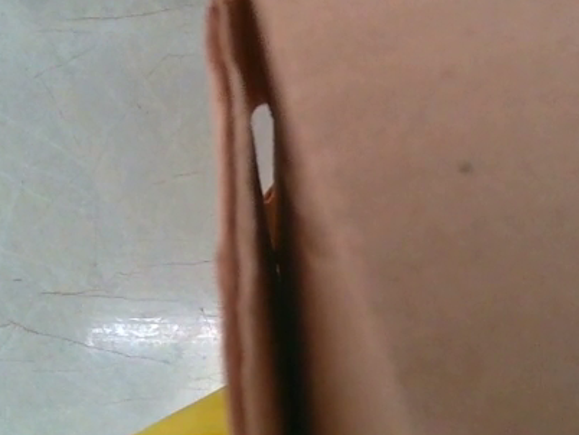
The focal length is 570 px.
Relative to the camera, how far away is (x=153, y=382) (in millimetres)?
229

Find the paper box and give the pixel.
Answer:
(526, 206)

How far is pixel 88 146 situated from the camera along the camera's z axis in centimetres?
19.5

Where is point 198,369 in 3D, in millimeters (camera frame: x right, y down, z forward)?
(-37, 61, 230)

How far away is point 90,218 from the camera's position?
0.203 meters

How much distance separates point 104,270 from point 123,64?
75 mm

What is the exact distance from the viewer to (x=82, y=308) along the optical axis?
0.213m

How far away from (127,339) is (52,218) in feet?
0.180

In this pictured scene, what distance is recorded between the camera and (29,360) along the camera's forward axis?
0.216 metres

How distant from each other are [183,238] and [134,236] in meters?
0.018

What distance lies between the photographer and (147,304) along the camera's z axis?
0.713ft

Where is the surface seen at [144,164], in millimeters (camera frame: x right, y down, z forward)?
(-51, -19, 200)

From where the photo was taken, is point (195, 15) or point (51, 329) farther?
point (51, 329)

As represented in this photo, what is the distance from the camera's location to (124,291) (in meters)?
0.214

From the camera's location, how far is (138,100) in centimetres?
19.2

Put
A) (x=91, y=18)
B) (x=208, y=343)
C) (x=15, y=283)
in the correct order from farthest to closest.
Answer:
(x=208, y=343) → (x=15, y=283) → (x=91, y=18)
